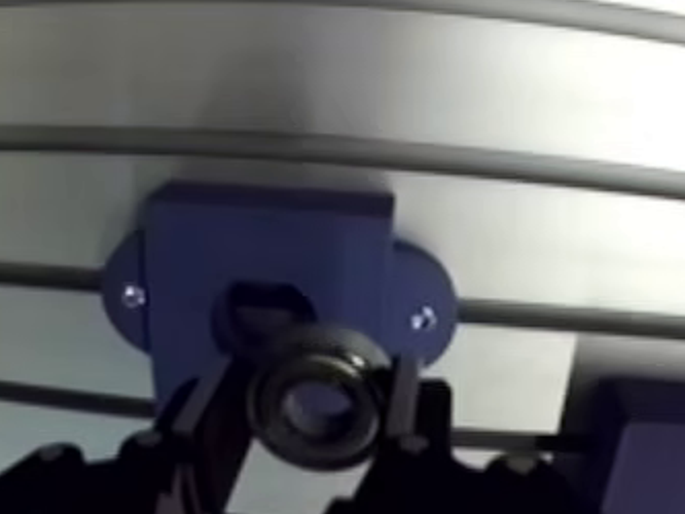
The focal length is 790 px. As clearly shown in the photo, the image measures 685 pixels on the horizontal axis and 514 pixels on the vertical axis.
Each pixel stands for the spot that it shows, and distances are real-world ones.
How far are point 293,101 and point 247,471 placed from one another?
0.139m

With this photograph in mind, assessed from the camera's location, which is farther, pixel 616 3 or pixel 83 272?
pixel 83 272

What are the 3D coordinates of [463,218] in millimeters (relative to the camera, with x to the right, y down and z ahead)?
(38, -12, 247)

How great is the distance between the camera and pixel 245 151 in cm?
25.2

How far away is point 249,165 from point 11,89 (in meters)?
0.089

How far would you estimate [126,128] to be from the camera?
0.835ft

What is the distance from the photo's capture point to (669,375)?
25.8 centimetres

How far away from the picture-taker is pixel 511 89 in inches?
9.08

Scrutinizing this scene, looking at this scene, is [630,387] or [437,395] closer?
[437,395]

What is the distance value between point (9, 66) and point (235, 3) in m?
0.082

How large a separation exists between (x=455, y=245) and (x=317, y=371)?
9.2cm

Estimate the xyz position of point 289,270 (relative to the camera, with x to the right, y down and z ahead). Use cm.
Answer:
(-1.6, 0.4, 23.2)

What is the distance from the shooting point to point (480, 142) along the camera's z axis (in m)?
0.237

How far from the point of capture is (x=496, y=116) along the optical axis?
0.768 feet

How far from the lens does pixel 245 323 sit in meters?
0.242

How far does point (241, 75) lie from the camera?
0.783 ft

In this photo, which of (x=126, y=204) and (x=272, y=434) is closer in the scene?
(x=272, y=434)

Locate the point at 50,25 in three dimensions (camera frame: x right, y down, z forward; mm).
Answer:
(-97, -76, 239)

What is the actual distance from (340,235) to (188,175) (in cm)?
5.9

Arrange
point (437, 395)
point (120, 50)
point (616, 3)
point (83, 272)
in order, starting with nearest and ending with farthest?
point (437, 395) → point (616, 3) → point (120, 50) → point (83, 272)

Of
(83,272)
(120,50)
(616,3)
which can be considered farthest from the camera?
(83,272)

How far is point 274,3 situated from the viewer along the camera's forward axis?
0.757 feet

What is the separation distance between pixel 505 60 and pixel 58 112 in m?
0.145
